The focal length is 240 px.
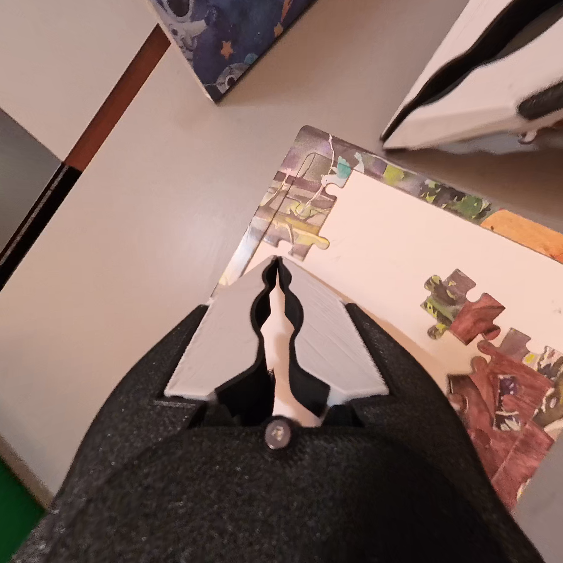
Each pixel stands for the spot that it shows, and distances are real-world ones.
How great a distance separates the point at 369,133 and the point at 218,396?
6.76 inches

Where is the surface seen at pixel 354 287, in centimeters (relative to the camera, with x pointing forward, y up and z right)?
(15.1, -0.4, 4.7)

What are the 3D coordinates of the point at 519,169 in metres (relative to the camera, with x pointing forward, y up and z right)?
(0.138, 0.066, 0.139)

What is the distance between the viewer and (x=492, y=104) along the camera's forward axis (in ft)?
0.305

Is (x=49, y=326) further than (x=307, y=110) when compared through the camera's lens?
Yes

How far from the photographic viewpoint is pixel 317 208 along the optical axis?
0.514 ft

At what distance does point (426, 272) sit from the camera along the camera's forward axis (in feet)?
0.475

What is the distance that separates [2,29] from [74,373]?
30.1cm

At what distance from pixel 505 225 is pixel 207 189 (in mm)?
190

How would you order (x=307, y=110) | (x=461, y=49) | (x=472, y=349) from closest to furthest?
(x=461, y=49) → (x=472, y=349) → (x=307, y=110)

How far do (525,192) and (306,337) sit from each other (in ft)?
0.530

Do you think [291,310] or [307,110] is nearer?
[291,310]

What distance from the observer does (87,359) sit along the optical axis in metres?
0.181

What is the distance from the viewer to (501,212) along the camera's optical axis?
5.47 inches

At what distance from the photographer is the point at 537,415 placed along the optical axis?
132 millimetres

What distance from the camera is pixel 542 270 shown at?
5.30 inches

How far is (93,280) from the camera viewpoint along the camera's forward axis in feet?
0.598

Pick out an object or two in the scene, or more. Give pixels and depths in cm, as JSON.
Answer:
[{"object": "puzzle tray", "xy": [396, 243], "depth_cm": 14.8}]
